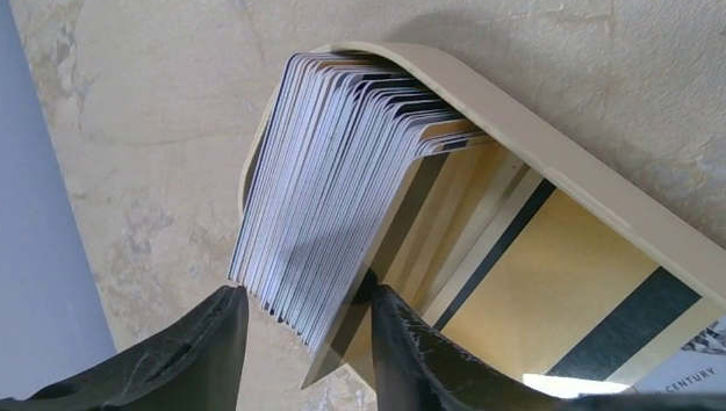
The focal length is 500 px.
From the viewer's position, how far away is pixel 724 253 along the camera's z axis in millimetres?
141

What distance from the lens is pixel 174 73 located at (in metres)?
0.25

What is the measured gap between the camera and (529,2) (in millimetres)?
155

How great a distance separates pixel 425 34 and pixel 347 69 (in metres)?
0.05

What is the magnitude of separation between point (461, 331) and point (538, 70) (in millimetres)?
98

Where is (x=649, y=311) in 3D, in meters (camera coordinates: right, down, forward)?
(0.086, 0.032, 0.154)

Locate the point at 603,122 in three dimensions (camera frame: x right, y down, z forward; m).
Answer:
(0.071, -0.025, 0.153)

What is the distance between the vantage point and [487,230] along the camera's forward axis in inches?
6.87

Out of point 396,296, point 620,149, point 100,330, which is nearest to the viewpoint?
point 396,296

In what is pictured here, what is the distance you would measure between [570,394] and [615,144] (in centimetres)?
8.6

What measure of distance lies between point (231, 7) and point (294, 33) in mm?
38

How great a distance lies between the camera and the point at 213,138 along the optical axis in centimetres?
25.1

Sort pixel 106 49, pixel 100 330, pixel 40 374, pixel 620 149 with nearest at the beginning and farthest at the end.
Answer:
pixel 620 149 → pixel 106 49 → pixel 40 374 → pixel 100 330

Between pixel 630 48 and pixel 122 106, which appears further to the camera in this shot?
pixel 122 106

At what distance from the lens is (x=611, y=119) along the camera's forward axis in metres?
0.15

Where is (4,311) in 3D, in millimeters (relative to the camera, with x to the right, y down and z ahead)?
(-268, 79, 352)

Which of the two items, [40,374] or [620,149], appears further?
[40,374]

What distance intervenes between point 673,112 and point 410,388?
0.12m

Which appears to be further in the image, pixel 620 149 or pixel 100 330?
pixel 100 330

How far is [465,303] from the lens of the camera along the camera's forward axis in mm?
189

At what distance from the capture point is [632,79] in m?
0.15

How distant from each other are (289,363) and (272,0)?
0.18 metres

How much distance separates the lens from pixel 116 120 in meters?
0.29
